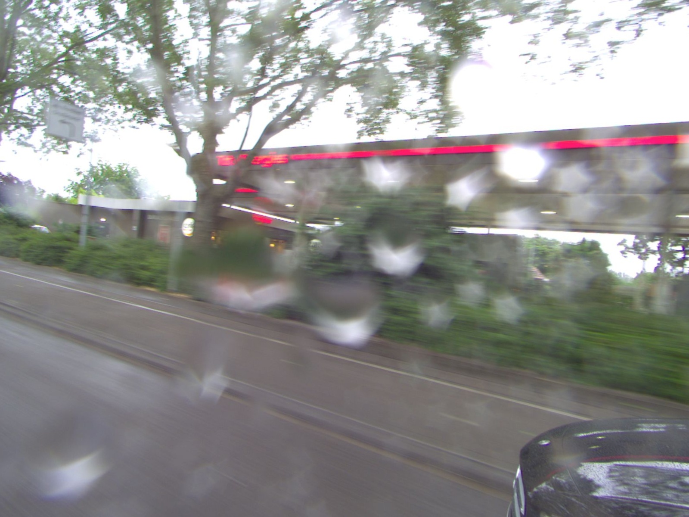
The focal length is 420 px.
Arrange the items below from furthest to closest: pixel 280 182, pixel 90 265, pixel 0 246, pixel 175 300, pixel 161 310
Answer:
pixel 280 182, pixel 0 246, pixel 90 265, pixel 175 300, pixel 161 310

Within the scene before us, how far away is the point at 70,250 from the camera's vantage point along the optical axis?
1545 cm

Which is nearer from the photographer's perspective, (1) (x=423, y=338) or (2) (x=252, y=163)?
(1) (x=423, y=338)

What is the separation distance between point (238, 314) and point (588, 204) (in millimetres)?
16661

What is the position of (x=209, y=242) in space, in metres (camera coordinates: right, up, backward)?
(-5.38, 0.62, -16.78)

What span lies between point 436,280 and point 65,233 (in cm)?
1484

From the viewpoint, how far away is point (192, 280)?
1093cm

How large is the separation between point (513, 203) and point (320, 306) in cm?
1465

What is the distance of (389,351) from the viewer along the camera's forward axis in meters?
7.95

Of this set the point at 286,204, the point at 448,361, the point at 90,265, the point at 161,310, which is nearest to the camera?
the point at 448,361

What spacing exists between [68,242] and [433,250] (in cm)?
1434

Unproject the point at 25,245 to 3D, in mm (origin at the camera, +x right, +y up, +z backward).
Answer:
(-12480, 475, -16309)

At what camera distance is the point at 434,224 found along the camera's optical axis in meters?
10.1

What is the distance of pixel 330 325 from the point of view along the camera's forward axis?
9077mm

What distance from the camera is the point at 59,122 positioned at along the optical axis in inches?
557

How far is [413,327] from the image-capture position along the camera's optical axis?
8.19 meters

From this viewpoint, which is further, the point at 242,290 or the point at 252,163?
the point at 252,163

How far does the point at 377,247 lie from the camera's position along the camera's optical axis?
28.9 feet

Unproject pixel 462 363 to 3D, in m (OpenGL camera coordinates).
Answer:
(2.01, -1.73, -7.25)

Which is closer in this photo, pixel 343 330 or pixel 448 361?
pixel 448 361

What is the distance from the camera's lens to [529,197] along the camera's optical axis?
18.7m

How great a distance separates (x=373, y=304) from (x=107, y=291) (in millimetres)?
6987

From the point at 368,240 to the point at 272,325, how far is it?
2.64 meters
